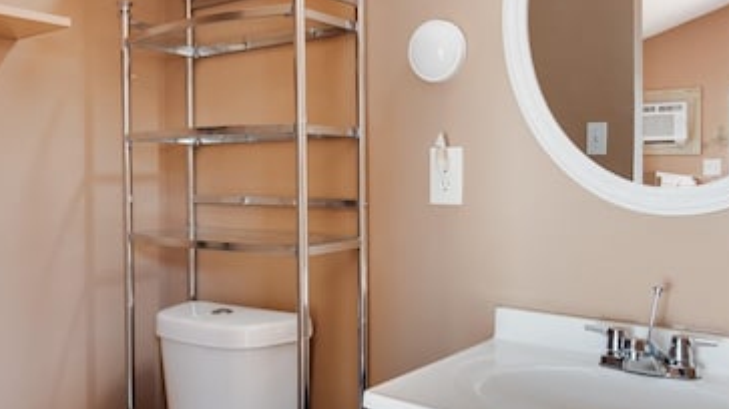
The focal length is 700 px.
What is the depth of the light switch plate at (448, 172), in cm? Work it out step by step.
Edge pixels: (447, 146), (447, 205)
Actual size: about 13.7 cm
Size in the image = 205 - 146 = 59 px
Depth = focal length * actual size / size in the image = 700 * 13.7 / 59 = 162.5 cm
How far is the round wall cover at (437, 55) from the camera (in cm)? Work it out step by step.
Edge pixels: (437, 19), (437, 83)
Actual size: about 14.6 cm
Size in the image = 83 - 19 = 64 px
Depth = focal length * actual size / size in the image = 700 * 14.6 / 64 = 159.7 cm
